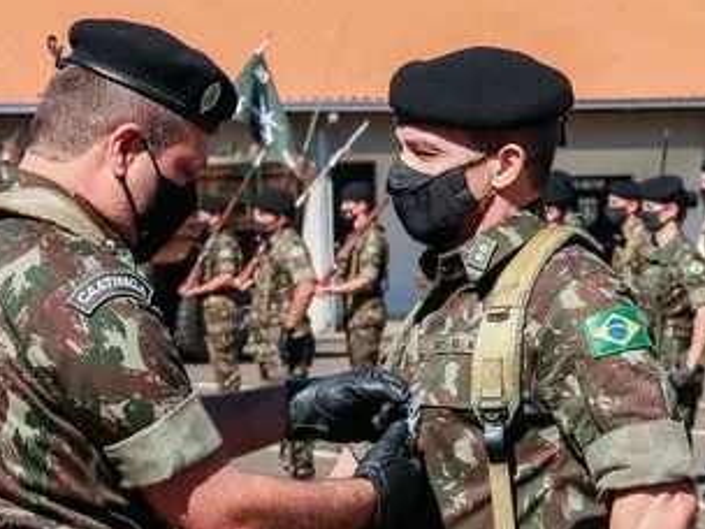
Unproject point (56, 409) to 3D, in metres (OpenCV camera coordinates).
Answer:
(-0.48, 0.24, 3.87)

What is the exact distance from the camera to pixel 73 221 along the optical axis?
13.1 ft

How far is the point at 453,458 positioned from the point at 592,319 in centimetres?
39

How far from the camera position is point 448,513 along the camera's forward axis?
14.9ft

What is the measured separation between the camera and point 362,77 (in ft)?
125

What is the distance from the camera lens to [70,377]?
3850 millimetres

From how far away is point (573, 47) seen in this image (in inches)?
1568

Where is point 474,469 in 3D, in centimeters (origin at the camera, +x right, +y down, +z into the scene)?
(23, 40, 454)

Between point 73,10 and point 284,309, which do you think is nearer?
point 284,309

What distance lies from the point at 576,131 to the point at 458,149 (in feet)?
110

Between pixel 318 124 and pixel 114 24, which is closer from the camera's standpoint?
pixel 114 24

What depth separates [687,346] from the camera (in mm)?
18281

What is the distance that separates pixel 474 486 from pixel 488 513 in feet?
0.20

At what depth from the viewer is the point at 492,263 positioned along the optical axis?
183 inches

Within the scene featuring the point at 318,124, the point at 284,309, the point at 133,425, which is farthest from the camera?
the point at 318,124

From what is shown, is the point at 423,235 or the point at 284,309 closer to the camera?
the point at 423,235

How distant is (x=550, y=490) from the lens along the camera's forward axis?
4500mm

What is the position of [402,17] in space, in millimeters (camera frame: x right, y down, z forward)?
(863, -4245, 40784)

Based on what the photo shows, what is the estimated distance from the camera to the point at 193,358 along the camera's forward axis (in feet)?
101

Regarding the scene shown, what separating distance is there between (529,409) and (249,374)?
84.1 feet

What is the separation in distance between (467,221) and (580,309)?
1.31ft

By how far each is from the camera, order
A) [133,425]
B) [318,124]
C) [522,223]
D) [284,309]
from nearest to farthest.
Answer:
[133,425] → [522,223] → [284,309] → [318,124]

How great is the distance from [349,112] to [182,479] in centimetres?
3349
